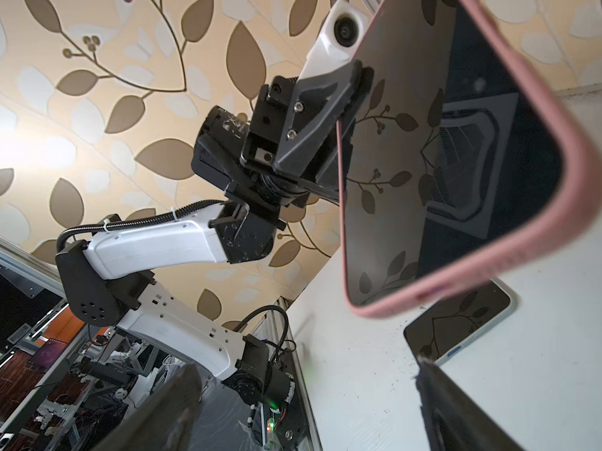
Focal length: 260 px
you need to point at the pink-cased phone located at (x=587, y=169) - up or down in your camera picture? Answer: Up
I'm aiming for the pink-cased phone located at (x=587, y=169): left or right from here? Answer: Right
